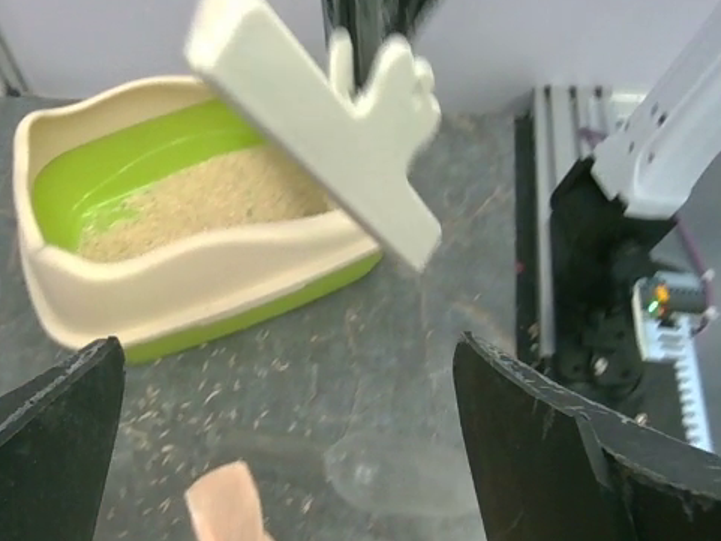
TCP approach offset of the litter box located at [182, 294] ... 25 cm
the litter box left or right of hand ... left
